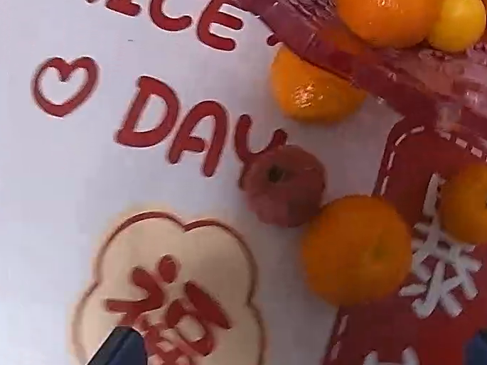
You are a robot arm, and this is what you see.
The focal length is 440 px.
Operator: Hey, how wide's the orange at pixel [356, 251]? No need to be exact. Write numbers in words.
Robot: Four centimetres.
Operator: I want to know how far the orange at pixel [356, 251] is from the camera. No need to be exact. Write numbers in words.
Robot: Sixteen centimetres.
